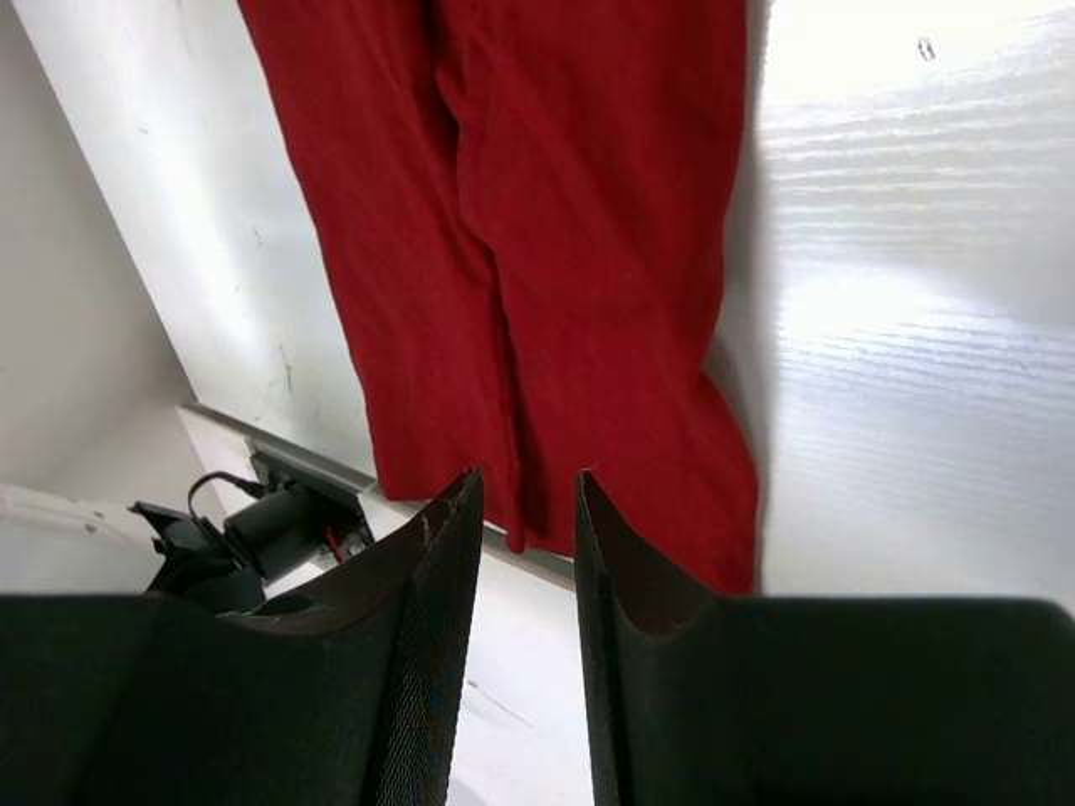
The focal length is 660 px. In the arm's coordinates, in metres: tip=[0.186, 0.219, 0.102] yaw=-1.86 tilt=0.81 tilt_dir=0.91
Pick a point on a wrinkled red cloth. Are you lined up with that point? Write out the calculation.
Wrinkled red cloth: pixel (513, 163)
Where the gripper would land, going straight down: (735, 344)
Offset right in the picture ≈ -0.085 m
Offset up in the picture ≈ 0.039 m
Picture right, in the arm's axes = (cos(yaw), sin(yaw)) = (cos(-1.86), sin(-1.86)) = (-0.285, -0.958)
Picture up, in the arm's axes = (-sin(yaw), cos(yaw)) = (0.958, -0.285)
Move = offset right × picture right + offset up × picture up = -0.085 × (-0.285, -0.958) + 0.039 × (0.958, -0.285) = (0.062, 0.070) m
Goal = tip + move = (0.186, 0.219) + (0.062, 0.070) = (0.248, 0.289) m
Distance to move = √(0.062² + 0.070²) = 0.094 m
Lined up (within 0.02 m)? 0.094 ≥ 0.02, so no
